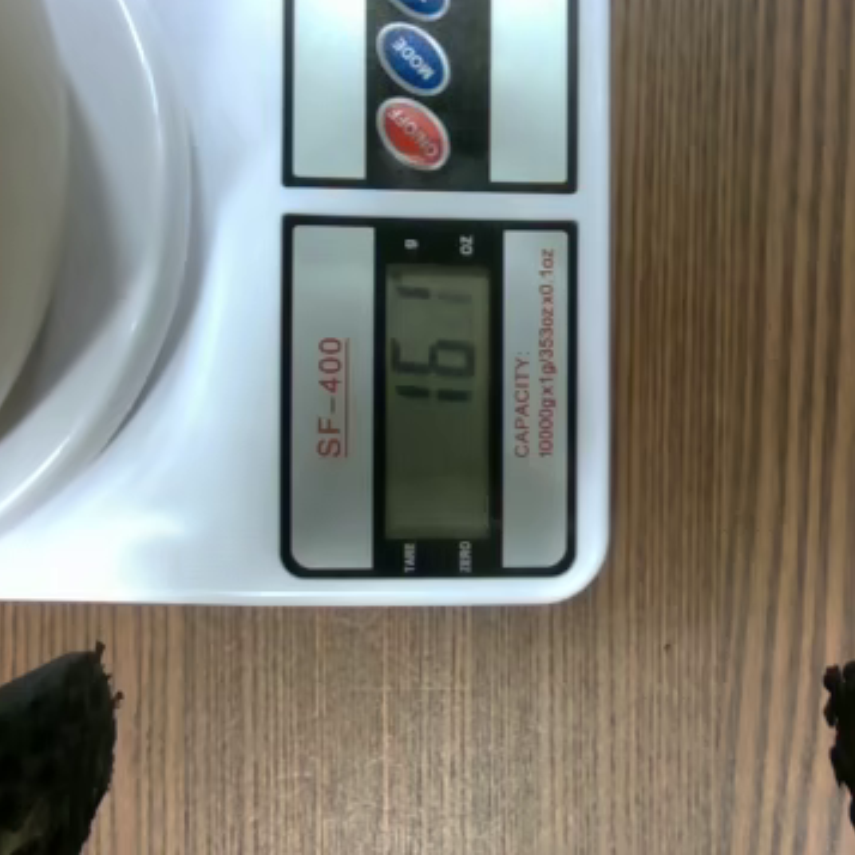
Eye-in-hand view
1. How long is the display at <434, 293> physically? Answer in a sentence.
In real life, the display at <434, 293> is about 0.051 m long.
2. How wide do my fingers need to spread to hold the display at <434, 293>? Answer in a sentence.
The display at <434, 293> measures 0.019 m across.
